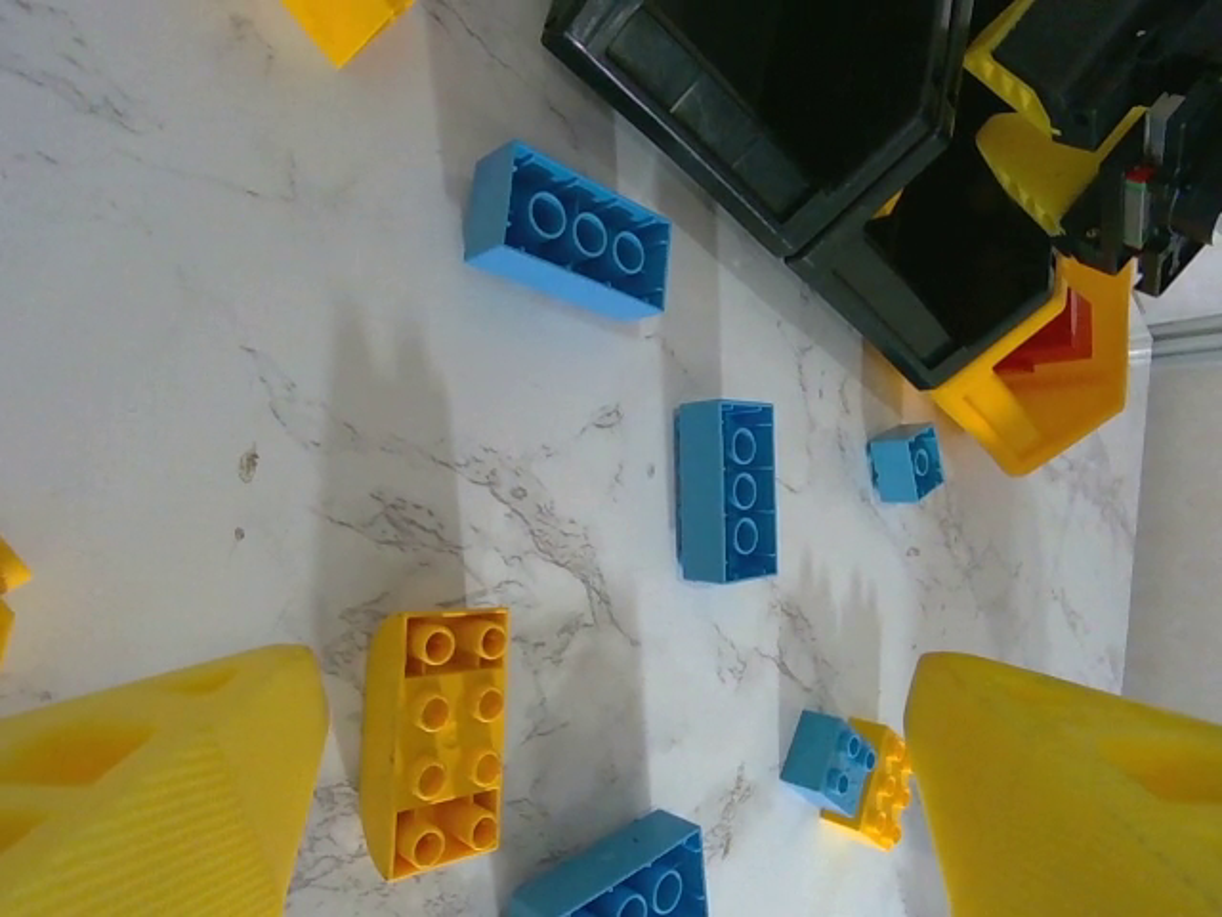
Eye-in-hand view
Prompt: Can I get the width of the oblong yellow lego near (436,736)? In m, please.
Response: My estimate is 0.036m.

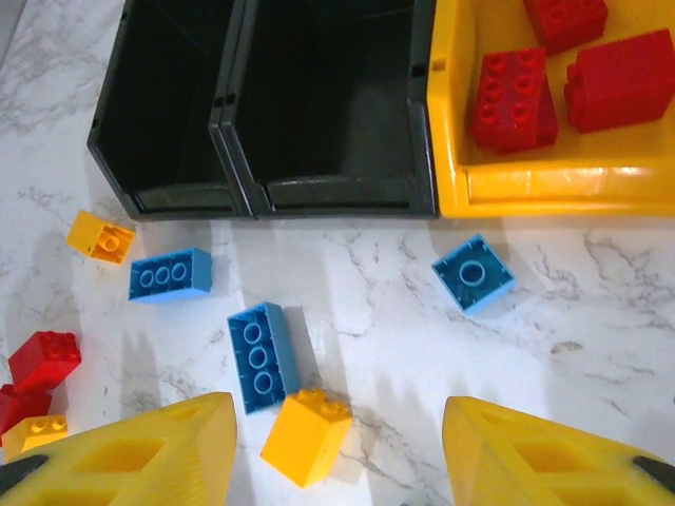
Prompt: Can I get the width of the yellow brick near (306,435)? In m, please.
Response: My estimate is 0.042m.

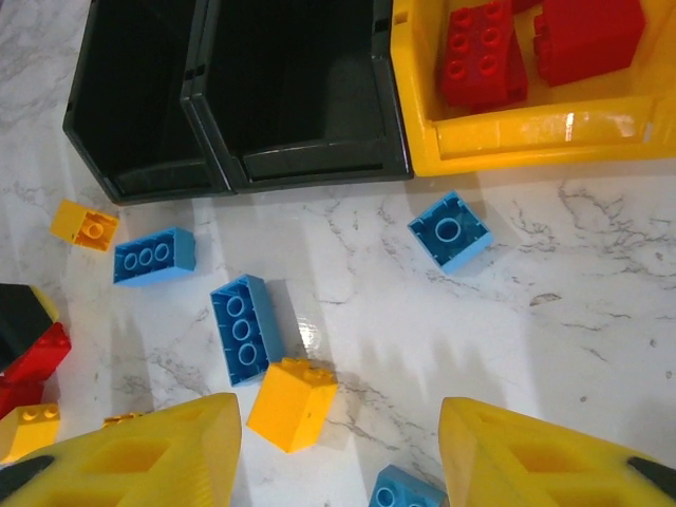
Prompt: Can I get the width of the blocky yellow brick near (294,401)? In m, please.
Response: My estimate is 0.043m.

